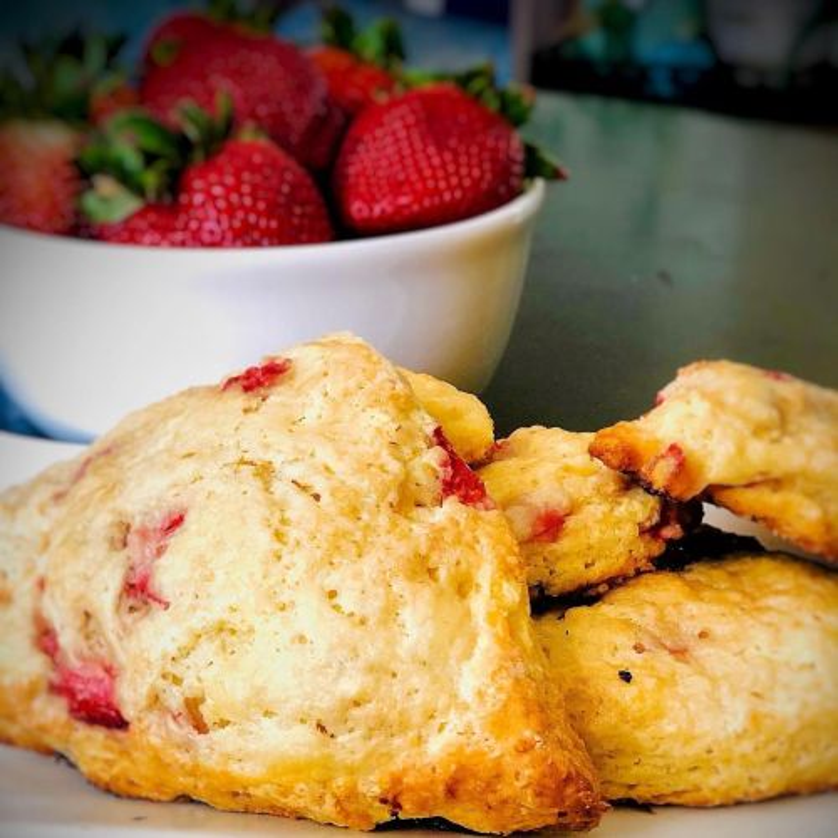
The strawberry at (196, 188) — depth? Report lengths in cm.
Approx. 31.7 cm.
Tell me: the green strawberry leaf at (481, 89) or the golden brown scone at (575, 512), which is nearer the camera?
The golden brown scone.
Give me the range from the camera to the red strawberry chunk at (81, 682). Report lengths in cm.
Approx. 24.2 cm.
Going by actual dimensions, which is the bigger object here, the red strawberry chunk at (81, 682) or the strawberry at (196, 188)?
The strawberry.
